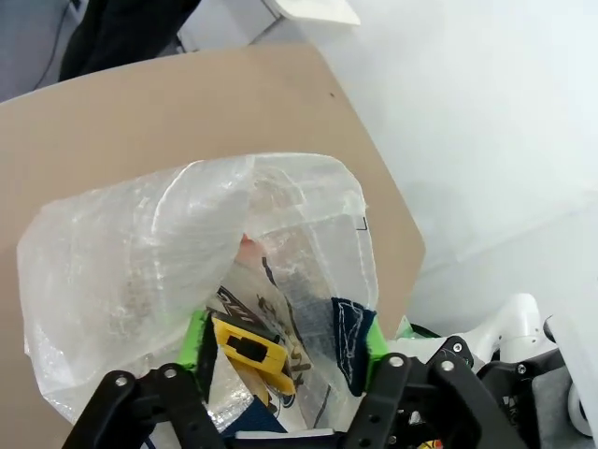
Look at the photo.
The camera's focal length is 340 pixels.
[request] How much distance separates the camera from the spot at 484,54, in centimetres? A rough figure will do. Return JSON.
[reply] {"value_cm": 93}
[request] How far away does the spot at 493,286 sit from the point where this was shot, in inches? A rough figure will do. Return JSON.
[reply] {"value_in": 49}
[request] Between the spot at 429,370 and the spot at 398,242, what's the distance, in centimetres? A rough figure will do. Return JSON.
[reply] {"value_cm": 67}
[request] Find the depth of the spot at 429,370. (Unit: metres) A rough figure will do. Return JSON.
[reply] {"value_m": 0.10}
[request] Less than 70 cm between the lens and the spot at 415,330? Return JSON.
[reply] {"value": false}
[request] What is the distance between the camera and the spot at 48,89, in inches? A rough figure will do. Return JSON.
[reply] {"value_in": 11}
